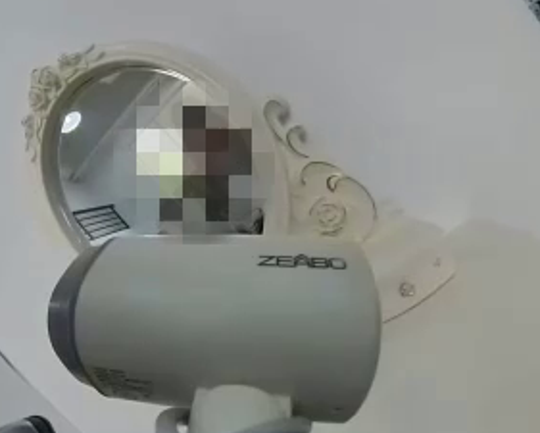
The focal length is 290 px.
**Question:** Can the camera see the hair dryer right now? (Y/N)
**Answer:** Y

**Question:** In this picture, how far from the camera is point (120, 178)? I need it in mm. Number only.
**Answer:** 624

**Question:** Does the camera see point (473, 262) from a shorter distance than point (181, 41)? (Y/N)
**Answer:** Y

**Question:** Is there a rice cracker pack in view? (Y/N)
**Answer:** N

